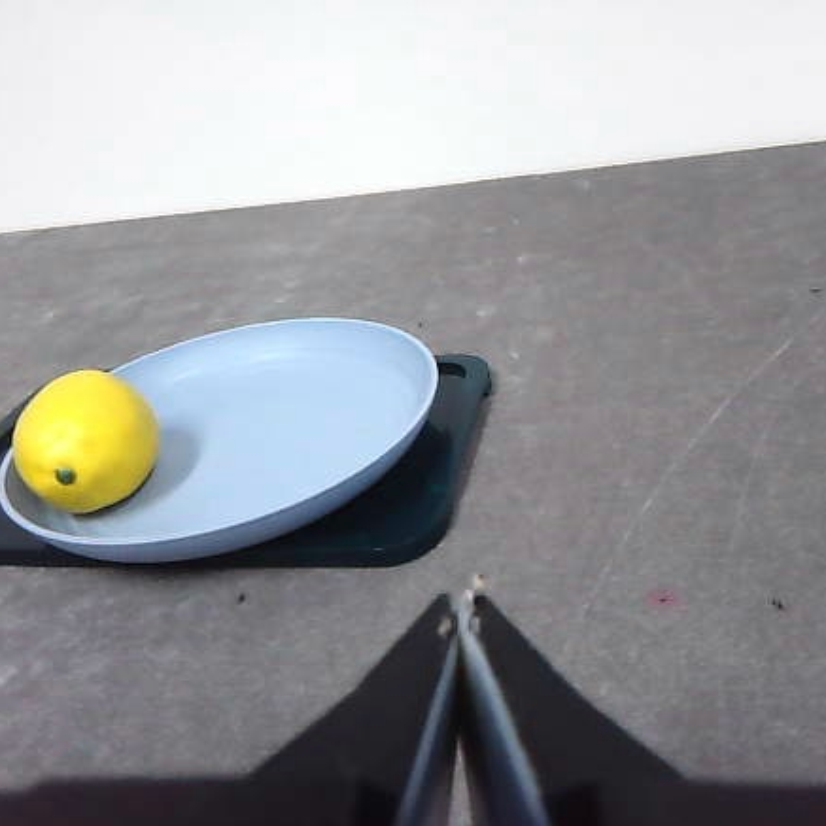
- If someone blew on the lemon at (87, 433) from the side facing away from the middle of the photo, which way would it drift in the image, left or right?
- right
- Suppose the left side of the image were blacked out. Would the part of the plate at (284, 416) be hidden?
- yes
